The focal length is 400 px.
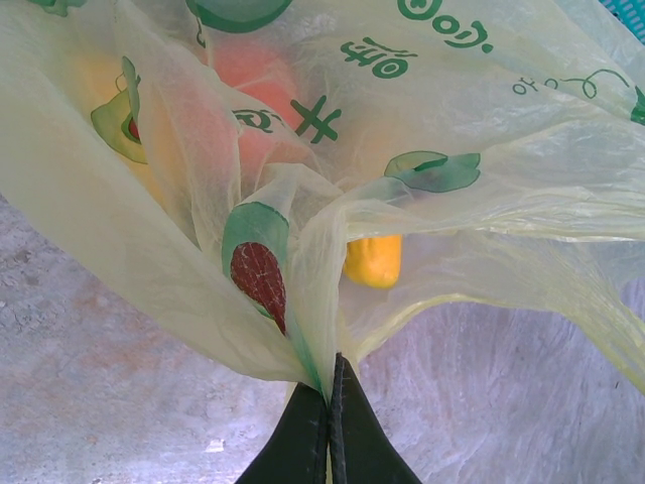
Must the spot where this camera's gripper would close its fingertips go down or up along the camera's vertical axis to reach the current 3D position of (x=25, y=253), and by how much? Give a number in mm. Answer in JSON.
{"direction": "up", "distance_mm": 28}

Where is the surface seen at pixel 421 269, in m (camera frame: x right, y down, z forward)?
(0.068, 0.017, 0.268)

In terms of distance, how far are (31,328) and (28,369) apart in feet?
0.07

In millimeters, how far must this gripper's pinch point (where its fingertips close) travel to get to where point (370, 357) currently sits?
226

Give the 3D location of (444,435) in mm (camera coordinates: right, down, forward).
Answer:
(110, 171, 350)

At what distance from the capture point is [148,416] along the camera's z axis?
0.747 ft

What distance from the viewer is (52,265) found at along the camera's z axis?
0.678ft

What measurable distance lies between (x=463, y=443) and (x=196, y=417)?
0.829 ft

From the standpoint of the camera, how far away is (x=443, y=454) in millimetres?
349

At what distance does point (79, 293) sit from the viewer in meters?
0.21

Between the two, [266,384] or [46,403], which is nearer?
[46,403]

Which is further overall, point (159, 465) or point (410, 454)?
point (410, 454)

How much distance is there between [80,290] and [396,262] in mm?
187

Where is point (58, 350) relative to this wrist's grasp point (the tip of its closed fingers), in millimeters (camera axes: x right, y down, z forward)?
(-140, 23, 111)

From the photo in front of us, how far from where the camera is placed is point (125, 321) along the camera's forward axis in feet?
0.73

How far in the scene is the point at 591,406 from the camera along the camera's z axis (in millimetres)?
482

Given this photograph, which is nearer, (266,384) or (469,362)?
(266,384)

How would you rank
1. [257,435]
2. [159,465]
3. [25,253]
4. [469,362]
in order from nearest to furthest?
[25,253], [159,465], [257,435], [469,362]

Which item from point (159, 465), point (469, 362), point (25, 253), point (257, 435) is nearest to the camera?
point (25, 253)

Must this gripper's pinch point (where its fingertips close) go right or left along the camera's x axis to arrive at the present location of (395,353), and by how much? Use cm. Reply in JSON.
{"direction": "right", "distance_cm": 6.0}

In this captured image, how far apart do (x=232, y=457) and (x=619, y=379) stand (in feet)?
1.74

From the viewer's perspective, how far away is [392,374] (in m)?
0.32

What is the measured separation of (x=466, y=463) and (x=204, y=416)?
25.8 centimetres

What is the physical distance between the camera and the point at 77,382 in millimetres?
211

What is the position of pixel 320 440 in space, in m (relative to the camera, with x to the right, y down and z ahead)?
(0.000, 0.032, 0.064)

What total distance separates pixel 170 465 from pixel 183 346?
0.07 metres

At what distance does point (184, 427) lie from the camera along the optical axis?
0.781ft
